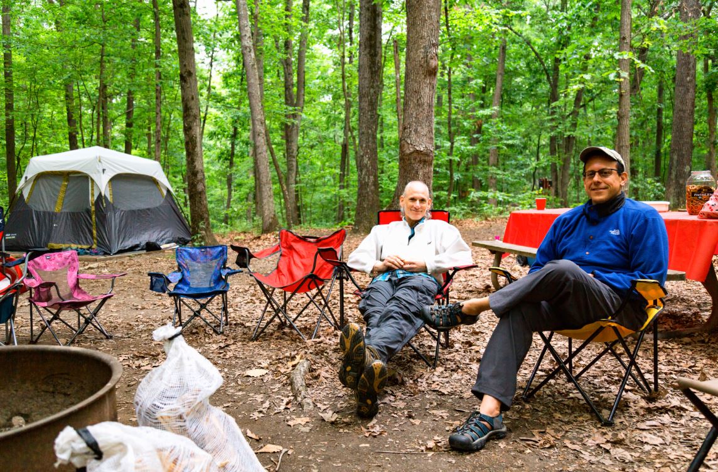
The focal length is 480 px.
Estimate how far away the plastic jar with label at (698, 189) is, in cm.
315.8
